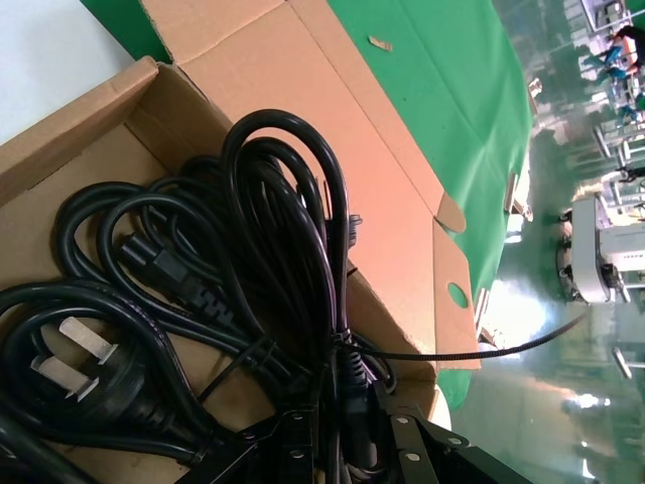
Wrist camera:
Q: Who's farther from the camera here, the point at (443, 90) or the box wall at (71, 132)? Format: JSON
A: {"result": "point at (443, 90)"}
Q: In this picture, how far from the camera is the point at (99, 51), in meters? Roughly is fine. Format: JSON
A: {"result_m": 0.2}
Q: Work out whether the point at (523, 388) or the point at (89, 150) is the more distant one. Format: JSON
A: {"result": "point at (523, 388)"}
